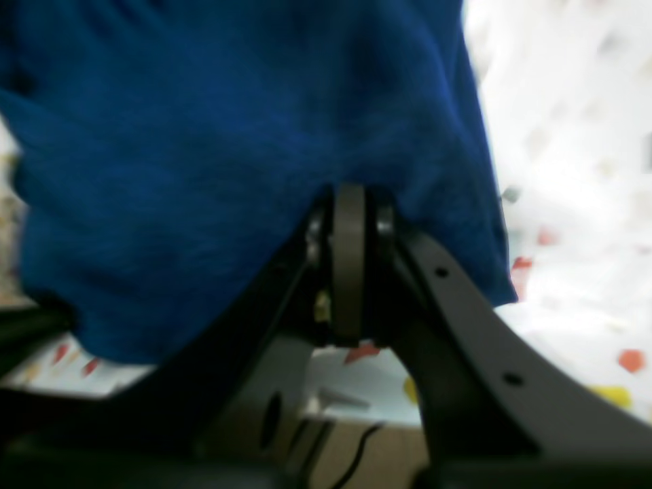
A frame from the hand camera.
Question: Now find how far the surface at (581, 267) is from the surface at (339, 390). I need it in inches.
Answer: Roughly 4.5 in in a straight line.

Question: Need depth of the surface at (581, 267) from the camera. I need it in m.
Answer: The camera is 0.133 m from the surface at (581, 267).

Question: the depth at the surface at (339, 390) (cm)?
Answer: Maybe 17.2 cm.

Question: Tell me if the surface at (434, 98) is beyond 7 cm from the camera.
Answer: Yes

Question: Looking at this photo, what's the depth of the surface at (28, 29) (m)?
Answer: It's about 0.188 m away.

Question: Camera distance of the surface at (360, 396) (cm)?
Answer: Around 16.8 cm.

